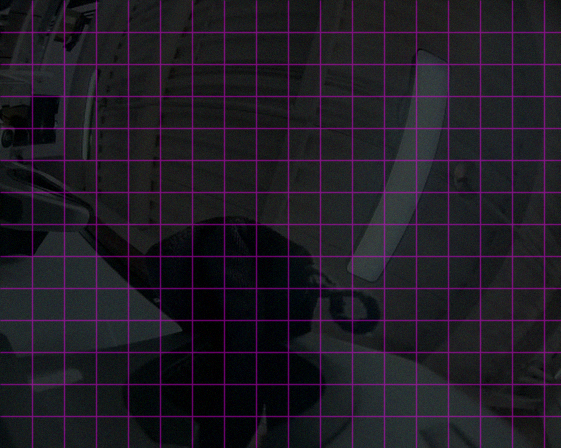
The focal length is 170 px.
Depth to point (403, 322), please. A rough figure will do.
1164 millimetres.

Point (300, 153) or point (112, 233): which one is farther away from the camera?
Point (112, 233).

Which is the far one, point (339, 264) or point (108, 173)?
Point (108, 173).

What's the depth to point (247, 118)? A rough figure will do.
1142 millimetres.

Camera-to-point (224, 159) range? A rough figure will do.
1248 millimetres.

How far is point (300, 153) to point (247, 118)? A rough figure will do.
496 millimetres.

